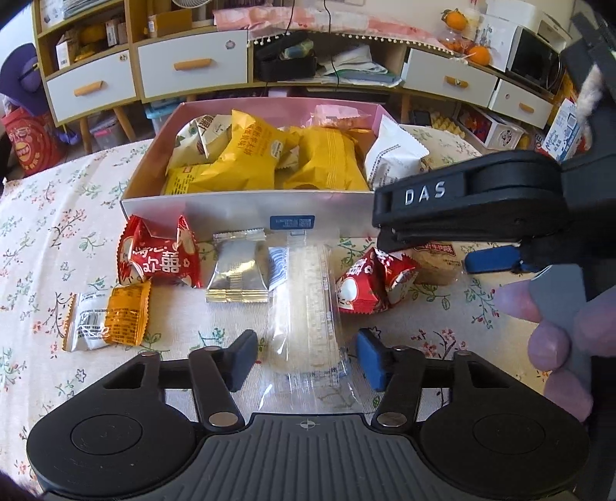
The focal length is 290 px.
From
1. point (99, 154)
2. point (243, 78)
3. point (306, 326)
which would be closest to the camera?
point (306, 326)

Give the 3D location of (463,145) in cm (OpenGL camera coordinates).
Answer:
(24.2, 19.1, -37.8)

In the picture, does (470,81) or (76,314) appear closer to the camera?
(76,314)

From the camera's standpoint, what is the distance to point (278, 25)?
0.66 meters

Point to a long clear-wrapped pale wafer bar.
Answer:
[304, 308]

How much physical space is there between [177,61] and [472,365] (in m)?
1.02

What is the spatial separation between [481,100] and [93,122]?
1588 millimetres

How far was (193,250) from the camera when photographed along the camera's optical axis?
0.18 m

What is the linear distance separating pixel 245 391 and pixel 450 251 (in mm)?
172

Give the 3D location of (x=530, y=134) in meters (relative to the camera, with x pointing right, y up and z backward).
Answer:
(1.198, 0.716, -1.089)

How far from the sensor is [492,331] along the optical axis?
18.2cm

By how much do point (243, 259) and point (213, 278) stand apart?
0.02 metres

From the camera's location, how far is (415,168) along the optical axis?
0.651 ft

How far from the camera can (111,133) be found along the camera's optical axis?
0.82m

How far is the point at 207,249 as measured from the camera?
0.20 m

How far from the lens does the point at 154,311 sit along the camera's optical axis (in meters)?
0.17

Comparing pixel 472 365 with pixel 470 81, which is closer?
pixel 472 365

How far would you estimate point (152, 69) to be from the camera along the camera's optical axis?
66.4 centimetres
